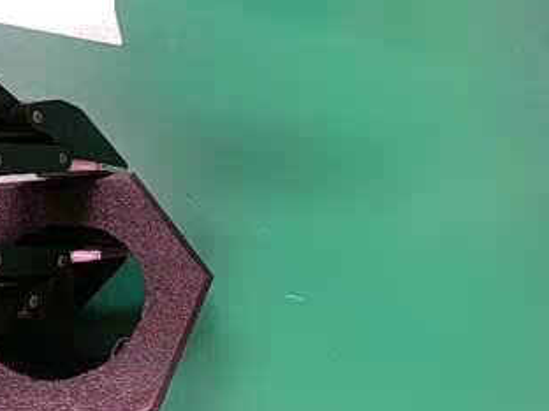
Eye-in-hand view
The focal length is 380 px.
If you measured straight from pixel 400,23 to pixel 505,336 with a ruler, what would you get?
roughly 0.285 m

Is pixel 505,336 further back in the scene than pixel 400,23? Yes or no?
no

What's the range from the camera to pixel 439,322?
roughly 0.248 m

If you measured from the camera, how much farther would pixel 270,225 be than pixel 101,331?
roughly 0.046 m

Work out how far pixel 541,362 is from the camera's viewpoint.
roughly 0.267 m

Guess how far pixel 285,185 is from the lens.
roughly 0.244 m

